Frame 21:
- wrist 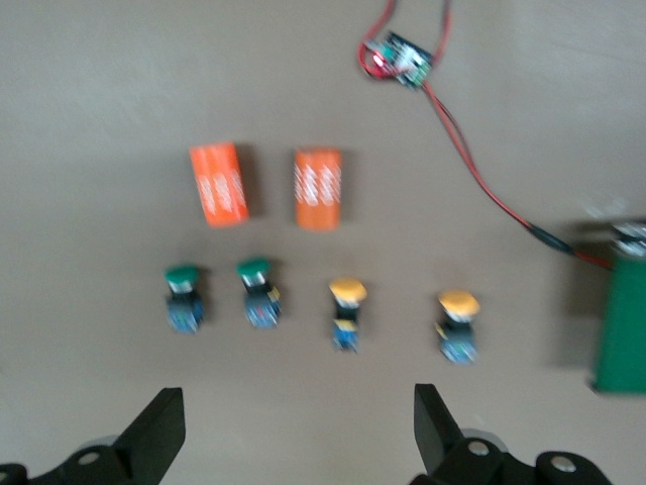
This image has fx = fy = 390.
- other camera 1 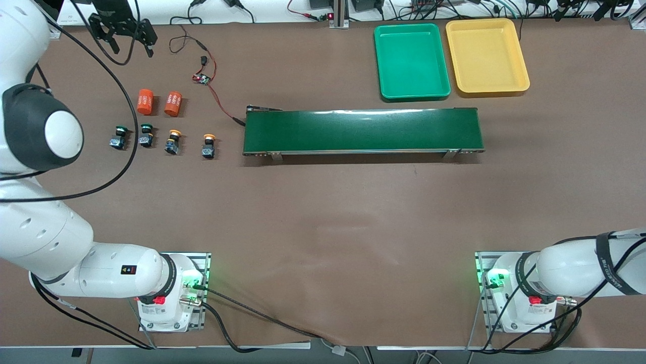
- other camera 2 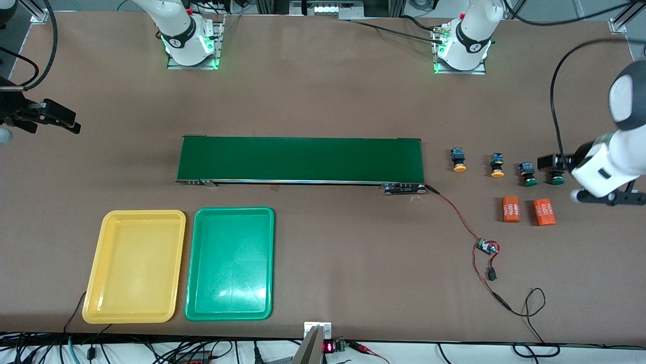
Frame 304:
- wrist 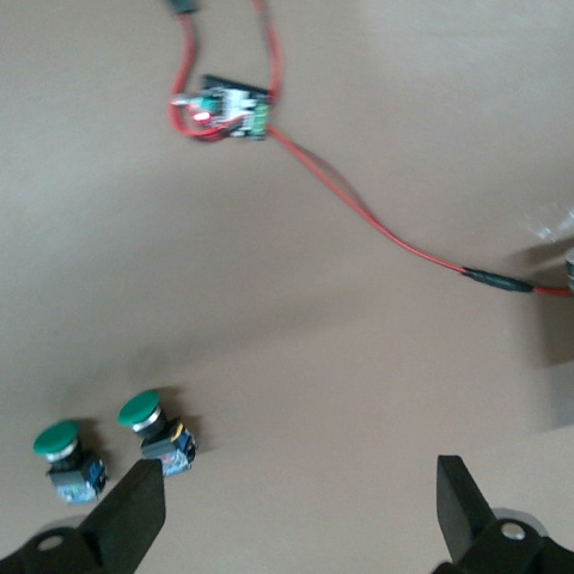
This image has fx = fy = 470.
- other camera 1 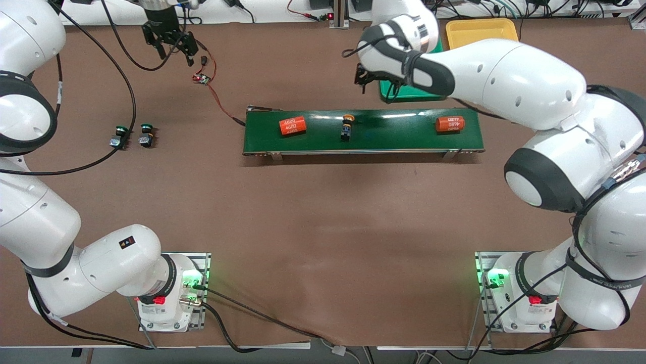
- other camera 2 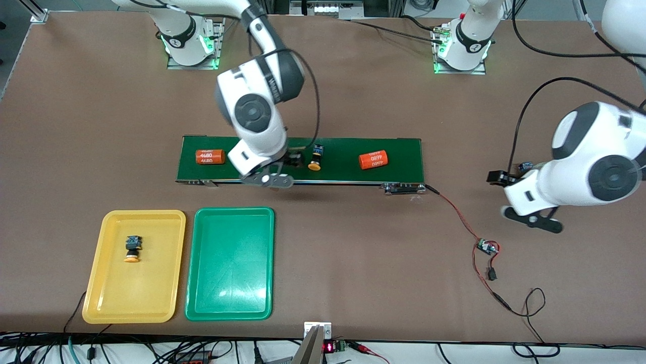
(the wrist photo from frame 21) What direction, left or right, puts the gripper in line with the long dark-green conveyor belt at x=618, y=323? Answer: Right.
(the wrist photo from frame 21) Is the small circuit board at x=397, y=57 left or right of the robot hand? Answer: Right.
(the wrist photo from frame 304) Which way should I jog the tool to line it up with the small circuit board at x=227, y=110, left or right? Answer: Left.
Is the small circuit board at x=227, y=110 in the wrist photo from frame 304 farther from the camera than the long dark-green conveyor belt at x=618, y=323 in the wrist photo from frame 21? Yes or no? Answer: No.
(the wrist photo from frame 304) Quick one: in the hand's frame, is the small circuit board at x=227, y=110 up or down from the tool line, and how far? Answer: Up 17.5 centimetres.
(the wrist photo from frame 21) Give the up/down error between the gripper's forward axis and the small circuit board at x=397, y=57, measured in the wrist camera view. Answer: Up 22.4 centimetres.
